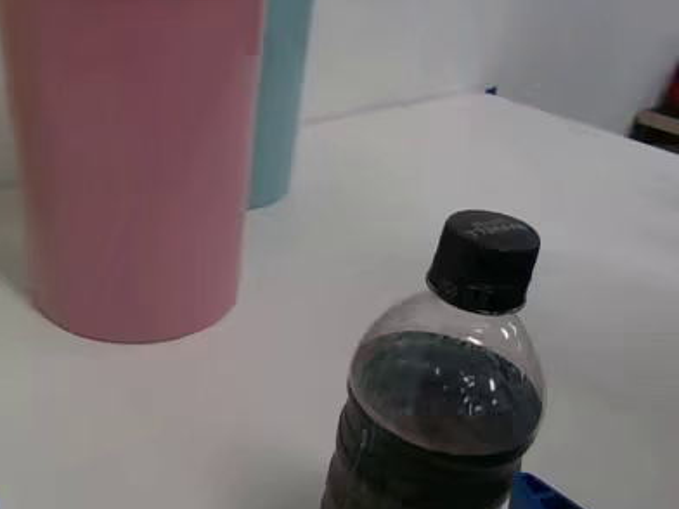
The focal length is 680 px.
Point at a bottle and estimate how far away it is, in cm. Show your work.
Location: (432, 445)
Edge pixels: (342, 411), (526, 451)
Span in the image = √((526 − 342)² + (451 − 411)²) = 188 px
Actual span ≈ 6.5 cm
Distance from the camera = focal length × actual span ÷ span in the image = 680 × 6.5 ÷ 188 = 23.5 cm
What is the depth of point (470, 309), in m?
0.213
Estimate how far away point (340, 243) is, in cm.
60.2
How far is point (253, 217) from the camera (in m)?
0.633
